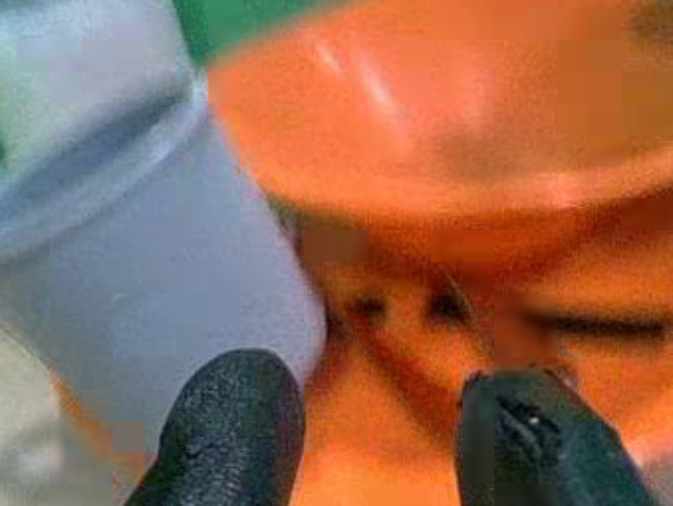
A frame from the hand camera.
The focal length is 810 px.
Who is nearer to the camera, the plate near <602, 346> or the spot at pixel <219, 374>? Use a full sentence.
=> Between the plate near <602, 346> and the spot at pixel <219, 374>, the one more in the foreground is the spot at pixel <219, 374>.
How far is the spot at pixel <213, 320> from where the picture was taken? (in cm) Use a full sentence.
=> The spot at pixel <213, 320> appears at a camera distance of 20.8 cm.
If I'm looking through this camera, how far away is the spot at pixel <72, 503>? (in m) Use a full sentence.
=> The z-distance from the camera to the spot at pixel <72, 503> is 0.246 m.
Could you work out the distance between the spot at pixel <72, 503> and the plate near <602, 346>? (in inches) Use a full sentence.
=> A string stretched from the spot at pixel <72, 503> to the plate near <602, 346> would measure 6.7 in.
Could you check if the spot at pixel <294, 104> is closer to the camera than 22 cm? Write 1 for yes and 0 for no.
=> 0
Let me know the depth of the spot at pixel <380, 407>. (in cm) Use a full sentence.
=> In this image, the depth of the spot at pixel <380, 407> is roughly 24.5 cm.
